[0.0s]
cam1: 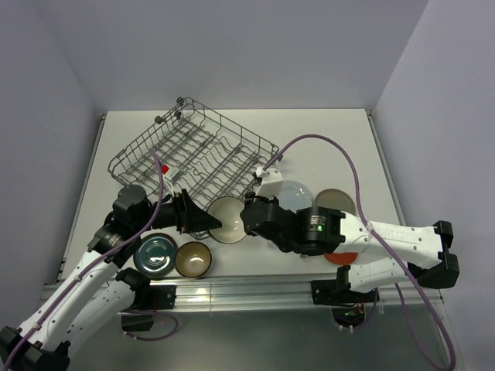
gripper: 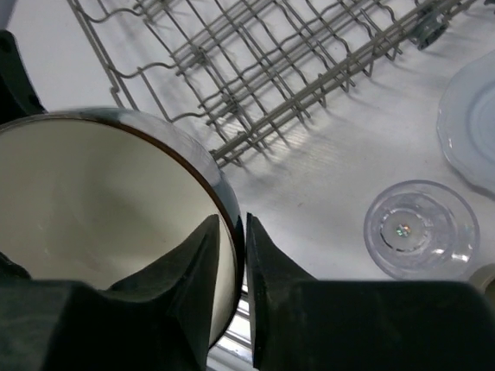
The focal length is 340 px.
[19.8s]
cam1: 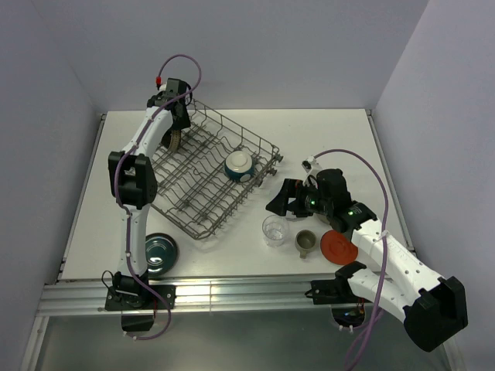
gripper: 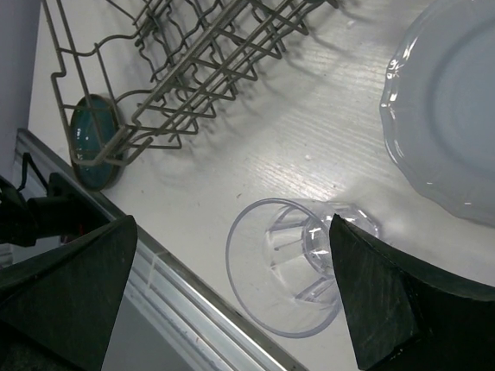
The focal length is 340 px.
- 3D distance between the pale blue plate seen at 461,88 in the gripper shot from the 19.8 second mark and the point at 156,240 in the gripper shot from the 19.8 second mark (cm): 35.0
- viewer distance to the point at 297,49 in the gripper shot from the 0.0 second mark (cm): 40.4
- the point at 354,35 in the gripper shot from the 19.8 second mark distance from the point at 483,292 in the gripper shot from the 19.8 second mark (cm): 23.3
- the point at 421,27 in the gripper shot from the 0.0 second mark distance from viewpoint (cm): 28.6
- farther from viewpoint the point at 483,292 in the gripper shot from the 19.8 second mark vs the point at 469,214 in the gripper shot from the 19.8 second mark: point at 469,214 in the gripper shot from the 19.8 second mark
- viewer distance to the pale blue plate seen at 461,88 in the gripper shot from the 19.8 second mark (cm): 20.8
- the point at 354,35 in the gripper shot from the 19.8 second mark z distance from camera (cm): 25.5
